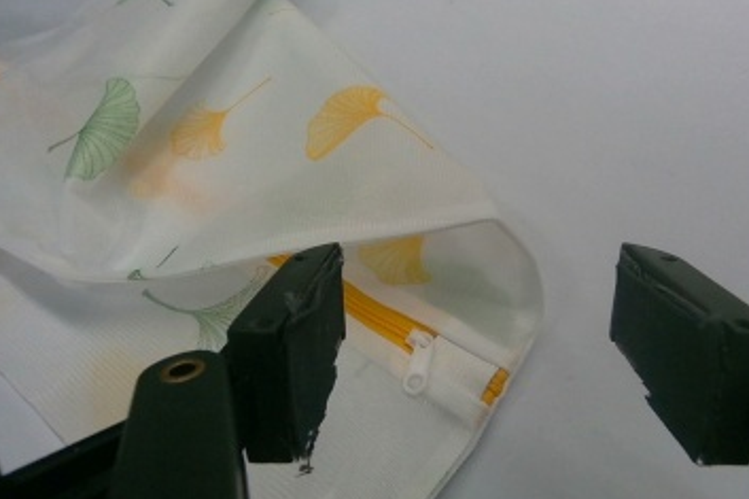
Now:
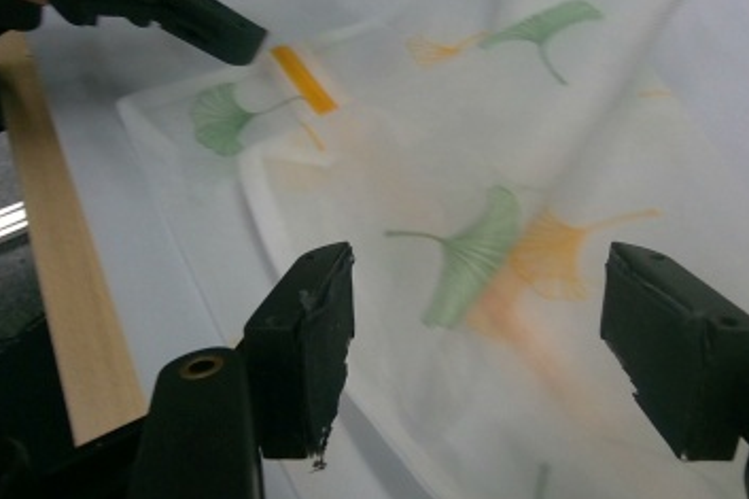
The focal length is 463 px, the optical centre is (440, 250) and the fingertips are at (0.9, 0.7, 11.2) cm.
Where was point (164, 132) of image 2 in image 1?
out of view
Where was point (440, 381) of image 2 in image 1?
[91, 222]
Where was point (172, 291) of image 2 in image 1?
out of view
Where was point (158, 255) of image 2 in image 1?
out of view
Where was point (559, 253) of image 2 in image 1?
[209, 131]
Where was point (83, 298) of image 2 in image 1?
out of view
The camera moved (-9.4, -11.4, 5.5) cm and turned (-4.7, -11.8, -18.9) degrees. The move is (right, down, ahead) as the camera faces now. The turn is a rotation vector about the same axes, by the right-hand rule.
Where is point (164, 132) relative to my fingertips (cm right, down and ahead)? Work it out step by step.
In image 1: out of view, so can't triangulate
Depth ≈ 24.2 cm
Right of the camera ≈ -14.6 cm
Down from the camera ≈ -6.2 cm
From the fingertips = (right, down, depth) - fingertips = (-14.6, -6.2, 24.2) - (0.9, 0.7, 11.2) = (-15.5, -6.9, 13.0) cm
Between the fingers? no
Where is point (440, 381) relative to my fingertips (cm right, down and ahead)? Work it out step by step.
In image 1: (91, 222)
Lens distortion: small
Corrected for the turn = (91, 222) rotated by (4.7, 11.8, 18.9) degrees = (246, 103)
Disparity in y = 103 - 381 = -278 px
Pixels from centre = 103 - 250 = -147 px
Depth = (focal length × move down - pixels from centre × move ahead) / disparity = (463 × (-11.4) - (-147) × 5.5) / (-278) = (-5278.2 - (-808.5)) / (-278) = -4469.7 / (-278) = 16.1 cm
Right of the camera = (x - centre x) × depth / focal length = (440 - 440) × 16.1 / 463 = 0.0 cm
Down from the camera = (y - centre y) × depth / focal length = (381 - 250) × 16.1 / 463 = 4.6 cm
From the fingertips = (right, down, depth) - fingertips = (0.0, 4.6, 16.1) - (0.9, 0.7, 11.2) = (-0.9, 3.9, 4.9) cm
Between the fingers? no
